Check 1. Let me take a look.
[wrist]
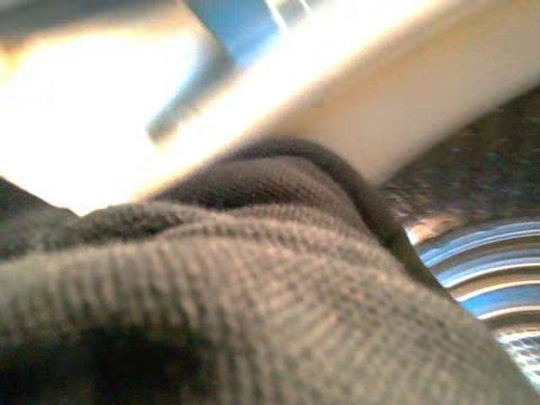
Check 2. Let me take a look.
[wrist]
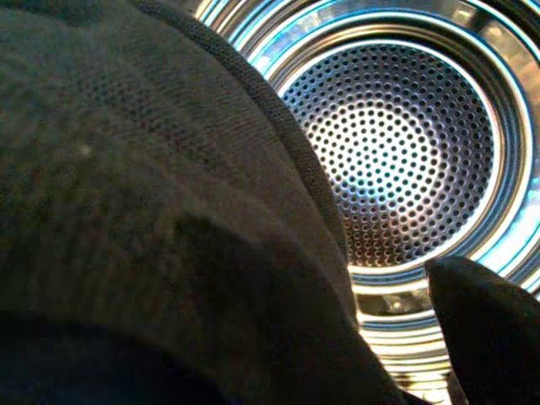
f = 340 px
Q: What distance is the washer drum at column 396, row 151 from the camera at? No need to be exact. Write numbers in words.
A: Forty-five centimetres
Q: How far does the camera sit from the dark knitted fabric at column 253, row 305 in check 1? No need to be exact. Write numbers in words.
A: Five centimetres
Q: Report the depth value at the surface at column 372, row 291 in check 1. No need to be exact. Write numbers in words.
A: Seven centimetres
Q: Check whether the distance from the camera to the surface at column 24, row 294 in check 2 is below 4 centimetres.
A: Nope
